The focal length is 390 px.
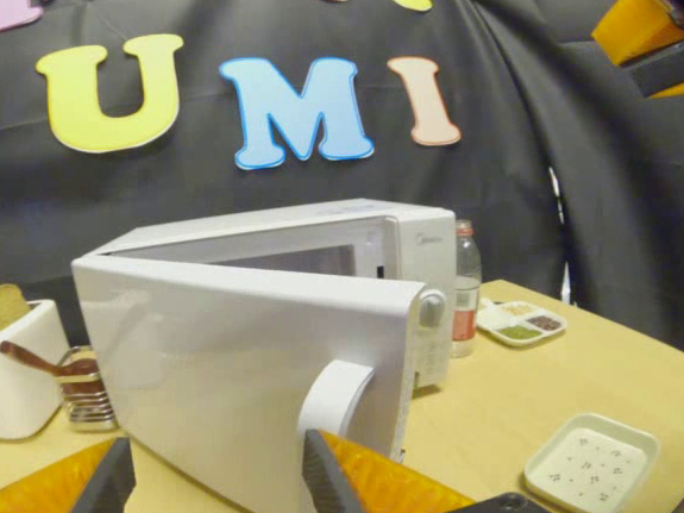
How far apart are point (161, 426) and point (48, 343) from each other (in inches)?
11.23

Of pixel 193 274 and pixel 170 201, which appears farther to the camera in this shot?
pixel 170 201

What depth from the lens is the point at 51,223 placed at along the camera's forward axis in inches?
23.05

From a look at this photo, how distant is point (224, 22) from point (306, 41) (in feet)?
0.700

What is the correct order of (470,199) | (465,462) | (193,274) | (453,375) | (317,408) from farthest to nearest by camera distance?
1. (470,199)
2. (453,375)
3. (465,462)
4. (193,274)
5. (317,408)

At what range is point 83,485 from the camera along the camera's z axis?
7.6 cm

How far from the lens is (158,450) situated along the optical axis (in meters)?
0.325

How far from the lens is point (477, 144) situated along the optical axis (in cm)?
102.4

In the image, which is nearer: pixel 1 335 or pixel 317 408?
pixel 317 408

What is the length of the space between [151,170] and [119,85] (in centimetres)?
25.3

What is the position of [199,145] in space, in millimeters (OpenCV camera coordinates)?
(-288, -271, 733)

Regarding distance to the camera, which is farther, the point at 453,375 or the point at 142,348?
the point at 453,375

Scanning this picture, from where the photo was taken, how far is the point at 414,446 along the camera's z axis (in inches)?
14.97

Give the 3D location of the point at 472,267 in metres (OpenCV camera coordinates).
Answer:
(0.205, 0.016, 0.564)

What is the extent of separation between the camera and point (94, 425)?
37.1 cm

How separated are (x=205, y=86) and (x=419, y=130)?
1.801 feet

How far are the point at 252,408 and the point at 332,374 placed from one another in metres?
0.081

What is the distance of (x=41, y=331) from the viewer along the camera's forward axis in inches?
15.82

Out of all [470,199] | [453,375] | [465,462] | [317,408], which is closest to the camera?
[317,408]

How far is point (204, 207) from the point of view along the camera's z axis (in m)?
0.744

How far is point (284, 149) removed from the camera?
81.4cm

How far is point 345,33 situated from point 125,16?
575 mm

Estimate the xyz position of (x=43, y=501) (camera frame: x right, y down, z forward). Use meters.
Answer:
(-0.075, 0.081, 0.060)
